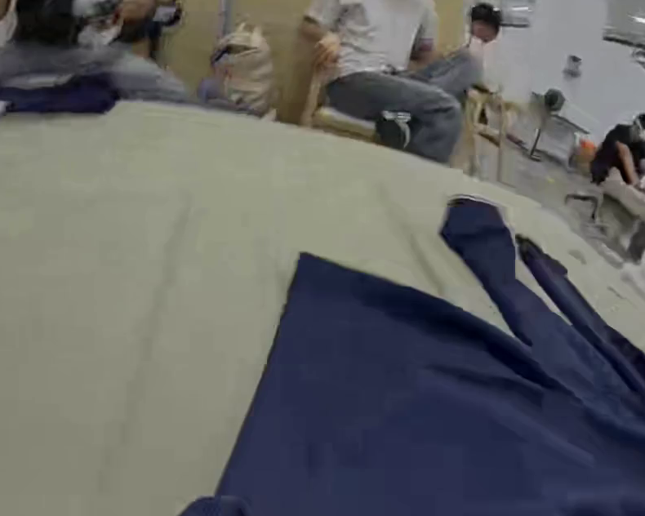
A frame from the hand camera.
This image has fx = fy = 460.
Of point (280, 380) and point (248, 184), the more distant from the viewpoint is point (248, 184).
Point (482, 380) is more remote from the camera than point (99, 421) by 14 cm.
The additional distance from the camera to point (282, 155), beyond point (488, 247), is 21 cm.
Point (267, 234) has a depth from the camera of 50 cm.
